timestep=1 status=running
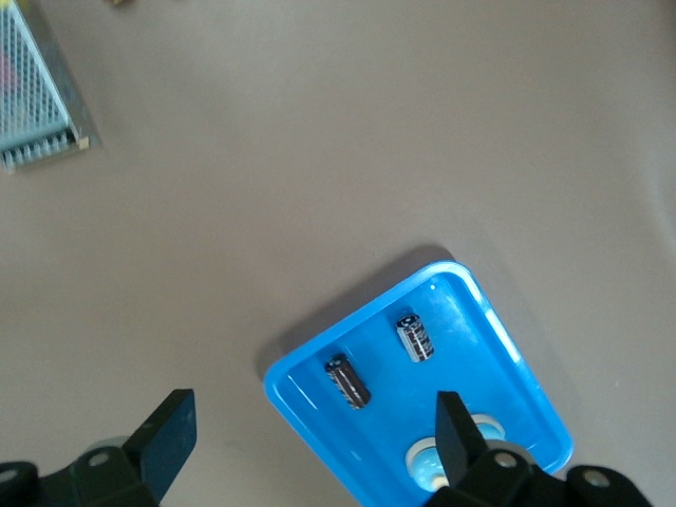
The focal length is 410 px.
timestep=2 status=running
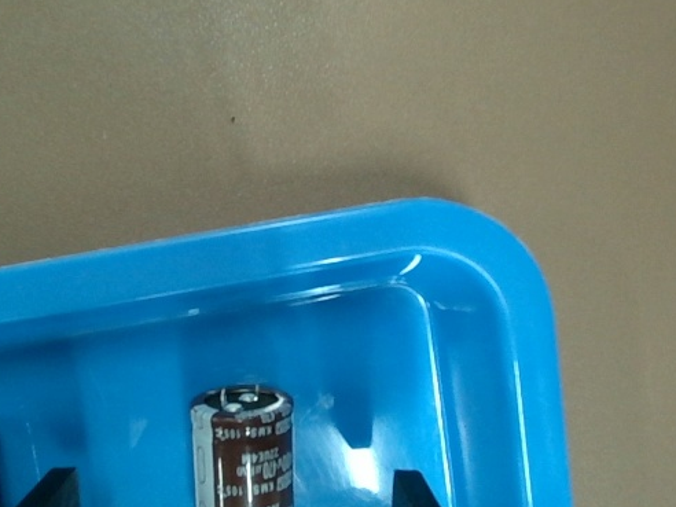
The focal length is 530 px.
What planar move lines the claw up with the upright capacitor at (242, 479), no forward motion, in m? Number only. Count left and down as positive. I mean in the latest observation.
(-0.003, -0.015)
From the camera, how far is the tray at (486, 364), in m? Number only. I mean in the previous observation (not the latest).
0.498
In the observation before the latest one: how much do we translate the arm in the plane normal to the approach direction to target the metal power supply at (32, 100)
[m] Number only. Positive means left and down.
(+0.265, -0.184)
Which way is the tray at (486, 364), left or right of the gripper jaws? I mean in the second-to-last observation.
right
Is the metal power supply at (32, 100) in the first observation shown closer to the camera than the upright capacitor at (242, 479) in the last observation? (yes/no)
No.
